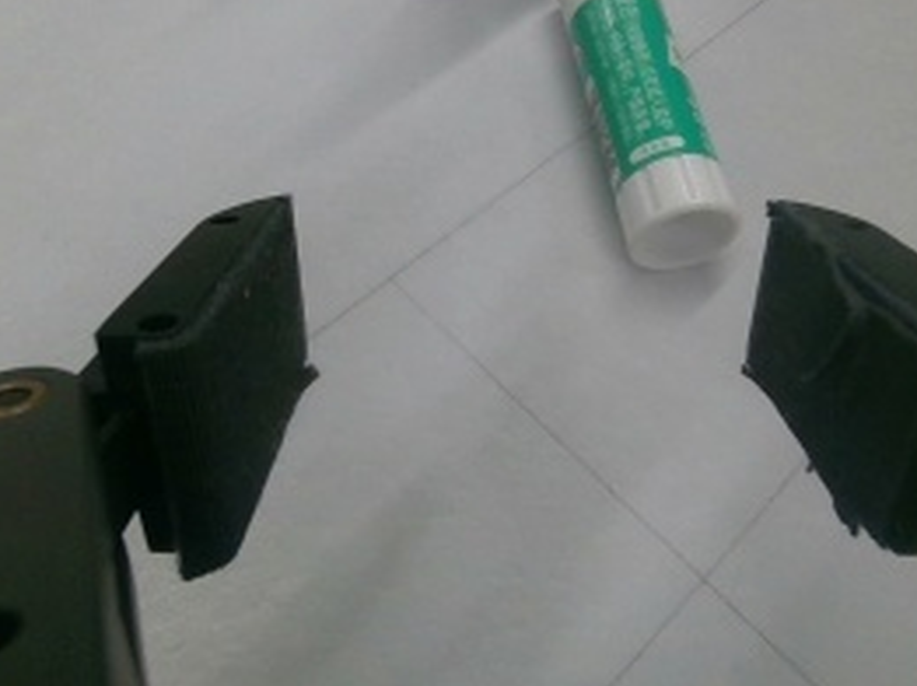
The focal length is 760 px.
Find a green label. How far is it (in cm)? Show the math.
Position in the image: (645, 117)
Edge pixels: (590, 95), (680, 65)
Size in the image = sqrt((680 - 590)**2 + (95 - 65)**2) = 95 px
True size ~ 2.2 cm
Distance from the camera = focal length * true size / size in the image = 760 * 2.2 / 95 = 17.6 cm
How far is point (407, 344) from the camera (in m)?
0.169
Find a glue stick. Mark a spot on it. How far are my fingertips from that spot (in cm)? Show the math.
Where the fingertips would meet: at (513, 292), depth ~ 10.8 cm
Glue stick: at (673, 197), depth ~ 16.2 cm
Ahead = object depth - fingertip depth = 16.2 - 10.8 = 5.4 cm
Right of the fingertips ~ 3.7 cm
Down from the fingertips ~ -2.3 cm
Straight-line distance = sqrt(ahead**2 + right**2 + down**2) = sqrt(5.4**2 + 3.7**2 + (-2.3)**2) = 6.9 cm
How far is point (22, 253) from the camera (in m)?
0.176
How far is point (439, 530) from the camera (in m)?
0.149
